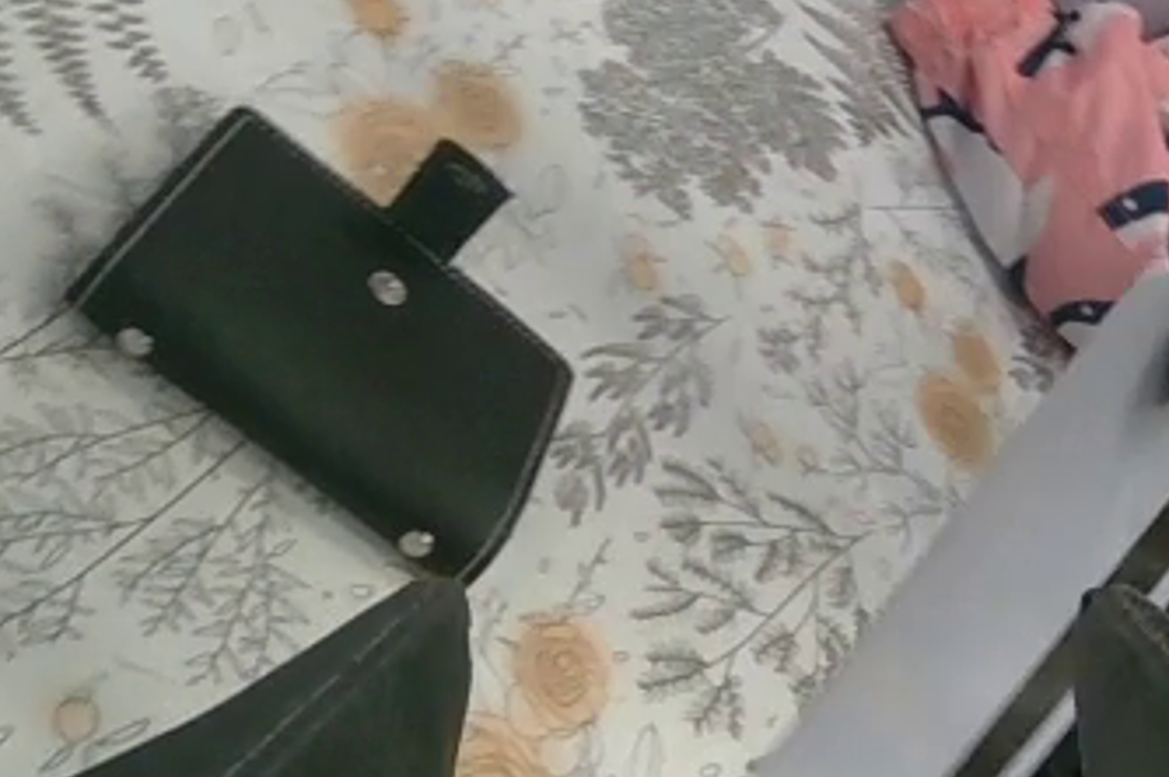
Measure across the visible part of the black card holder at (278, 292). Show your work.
Physical size ≈ 10.2 cm
Edges: (181, 166), (546, 437)
Size in the image = √((546 − 181)² + (437 − 166)²) = 455 px
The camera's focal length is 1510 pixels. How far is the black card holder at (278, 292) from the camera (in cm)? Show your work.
Depth = focal length × physical size ÷ size in the image = 1510 × 10.2 ÷ 455 = 33.9 cm
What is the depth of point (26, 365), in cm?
30.0
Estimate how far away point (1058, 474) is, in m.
0.174
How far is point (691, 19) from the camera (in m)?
0.542
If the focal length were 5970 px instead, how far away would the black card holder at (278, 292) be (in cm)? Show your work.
Depth = focal length × physical size ÷ size in the image = 5970 × 10.2 ÷ 455 = 133.8 cm
